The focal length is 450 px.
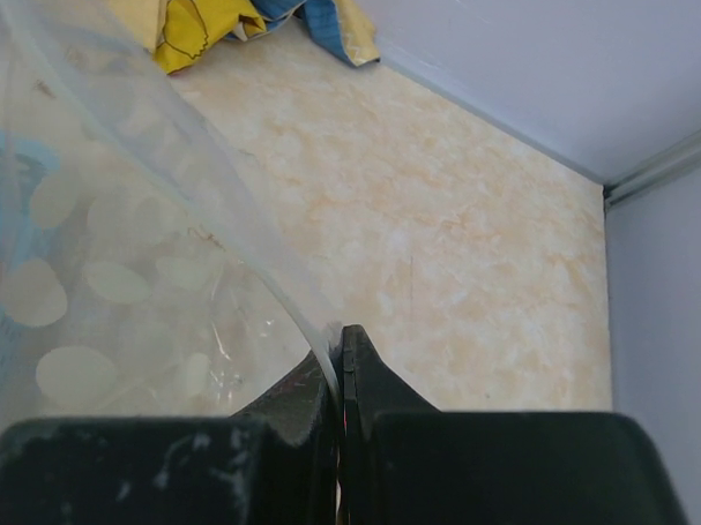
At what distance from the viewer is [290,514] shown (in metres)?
0.043

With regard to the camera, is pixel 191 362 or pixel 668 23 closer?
pixel 191 362

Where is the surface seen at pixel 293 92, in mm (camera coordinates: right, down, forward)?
(-58, -174, 466)

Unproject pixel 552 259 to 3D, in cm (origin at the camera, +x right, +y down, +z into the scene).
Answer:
(24.2, -0.4, 53.7)

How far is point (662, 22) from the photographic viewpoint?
1.541 ft

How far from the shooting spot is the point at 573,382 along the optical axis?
481mm

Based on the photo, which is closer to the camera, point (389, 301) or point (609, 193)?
point (389, 301)

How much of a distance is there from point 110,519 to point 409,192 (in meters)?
0.469

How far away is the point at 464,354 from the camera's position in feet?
1.432

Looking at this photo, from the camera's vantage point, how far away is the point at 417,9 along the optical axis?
515 mm

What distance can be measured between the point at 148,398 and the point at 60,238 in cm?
13.2

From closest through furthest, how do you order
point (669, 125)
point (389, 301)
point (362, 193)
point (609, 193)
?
point (389, 301) → point (362, 193) → point (669, 125) → point (609, 193)

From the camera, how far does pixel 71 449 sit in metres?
0.032

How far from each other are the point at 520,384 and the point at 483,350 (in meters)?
0.053

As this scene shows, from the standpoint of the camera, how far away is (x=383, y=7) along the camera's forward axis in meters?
0.521

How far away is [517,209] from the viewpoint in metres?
0.543

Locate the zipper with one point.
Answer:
[258, 264]

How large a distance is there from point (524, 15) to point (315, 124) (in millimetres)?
264
